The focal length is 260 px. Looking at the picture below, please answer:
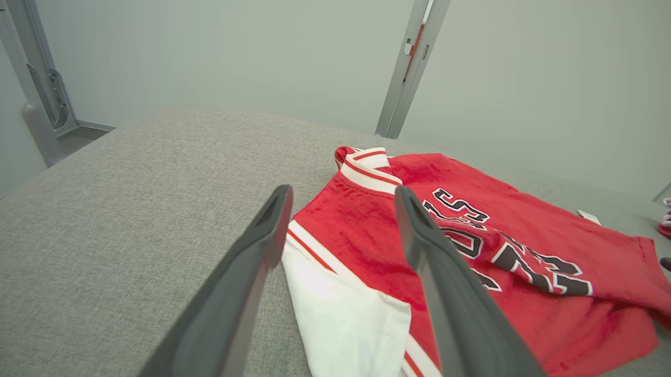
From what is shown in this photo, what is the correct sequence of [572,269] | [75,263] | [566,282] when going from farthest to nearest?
[572,269] → [566,282] → [75,263]

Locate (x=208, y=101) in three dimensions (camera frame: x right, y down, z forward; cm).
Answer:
(-36.8, -23.1, 74.4)

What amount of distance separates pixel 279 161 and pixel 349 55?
46.7 cm

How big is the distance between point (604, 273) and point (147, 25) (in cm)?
97.4

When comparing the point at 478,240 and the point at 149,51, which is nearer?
the point at 478,240

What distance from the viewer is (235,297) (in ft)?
0.207

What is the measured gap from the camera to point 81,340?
140mm

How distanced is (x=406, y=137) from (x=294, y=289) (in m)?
0.663

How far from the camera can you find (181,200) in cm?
23.3

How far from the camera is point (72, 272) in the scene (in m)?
0.167

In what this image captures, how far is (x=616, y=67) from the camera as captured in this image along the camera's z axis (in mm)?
608

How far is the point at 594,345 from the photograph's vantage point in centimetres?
18.2

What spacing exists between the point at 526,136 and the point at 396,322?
794mm

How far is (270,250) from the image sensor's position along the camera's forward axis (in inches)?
3.20

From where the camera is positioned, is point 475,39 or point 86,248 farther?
point 475,39

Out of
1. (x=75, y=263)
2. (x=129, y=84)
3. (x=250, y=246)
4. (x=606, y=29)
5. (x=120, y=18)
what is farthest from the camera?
(x=129, y=84)

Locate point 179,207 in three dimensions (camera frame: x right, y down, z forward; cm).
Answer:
(-13.9, 2.5, 22.7)

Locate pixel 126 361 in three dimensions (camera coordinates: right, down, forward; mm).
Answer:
(-118, 103, 138)

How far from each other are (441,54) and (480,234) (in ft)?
1.855

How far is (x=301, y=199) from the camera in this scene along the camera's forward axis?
0.261 metres

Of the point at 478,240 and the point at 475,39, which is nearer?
the point at 478,240

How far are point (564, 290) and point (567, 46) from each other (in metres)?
0.690

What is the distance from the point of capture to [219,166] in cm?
28.2
